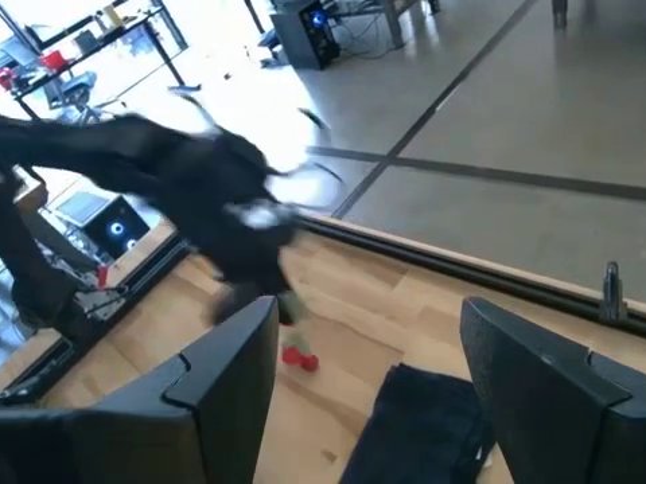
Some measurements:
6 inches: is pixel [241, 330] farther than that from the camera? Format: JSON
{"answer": false}
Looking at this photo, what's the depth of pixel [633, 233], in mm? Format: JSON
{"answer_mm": 1521}
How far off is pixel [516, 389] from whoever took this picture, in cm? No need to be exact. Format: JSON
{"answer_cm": 8}
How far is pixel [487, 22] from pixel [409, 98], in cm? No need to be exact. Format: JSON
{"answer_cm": 100}
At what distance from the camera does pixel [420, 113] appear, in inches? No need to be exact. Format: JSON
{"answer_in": 104}
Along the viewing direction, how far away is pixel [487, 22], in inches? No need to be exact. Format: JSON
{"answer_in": 124}
